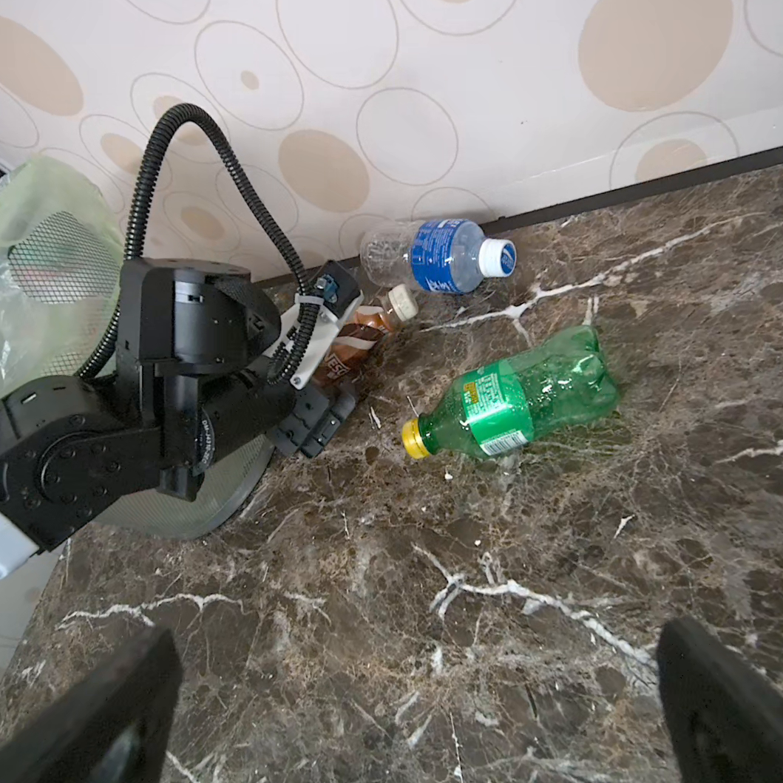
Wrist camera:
Input: For a grab at the centre of this view, which way would the grab be too far relative to the green bottle at pixel 548,389, left or right?
Output: left
Input: Does the green bottle at pixel 548,389 appear somewhere other than right of the photo's centre?
Output: no
